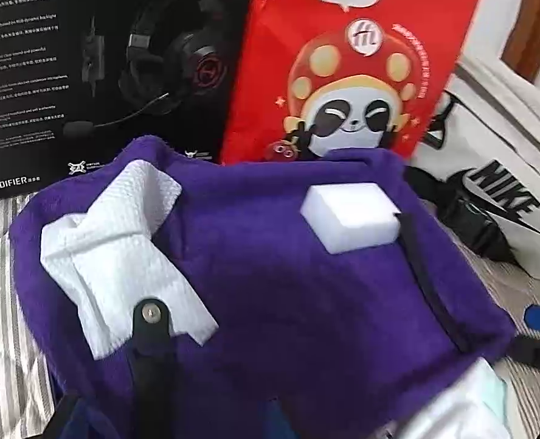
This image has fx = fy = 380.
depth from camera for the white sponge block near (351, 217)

Roughly 11.5 inches from the viewpoint.

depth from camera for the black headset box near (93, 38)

Roughly 8.4 inches from the viewpoint.

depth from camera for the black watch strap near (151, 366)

Roughly 7.2 inches from the viewpoint.

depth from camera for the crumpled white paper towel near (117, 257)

Roughly 7.5 inches from the viewpoint.

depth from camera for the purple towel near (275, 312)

Roughly 9.5 inches from the viewpoint.

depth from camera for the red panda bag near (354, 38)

Roughly 11.5 inches from the viewpoint.

